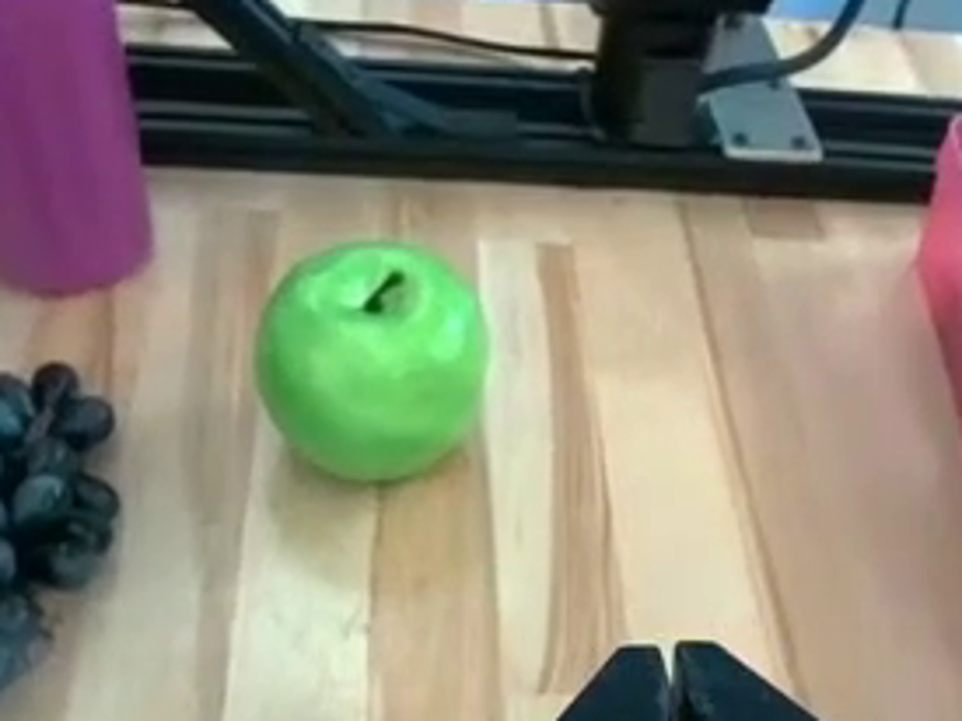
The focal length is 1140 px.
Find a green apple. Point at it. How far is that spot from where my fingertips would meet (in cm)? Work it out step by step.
Where the fingertips would meet: at (692, 705), depth ≈ 10.9 cm
Green apple: at (372, 355), depth ≈ 36.9 cm
Forward = object depth - fingertip depth = 36.9 - 10.9 = 26.0 cm
Right of the fingertips ≈ -7.8 cm
Down from the fingertips ≈ -6.9 cm
Straight-line distance = √(forward² + right² + down²) = √(26.0² + (-7.8)² + (-6.9)²) = 28.0 cm
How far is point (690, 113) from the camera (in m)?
0.534
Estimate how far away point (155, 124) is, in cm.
51.4
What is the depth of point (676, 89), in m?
0.523
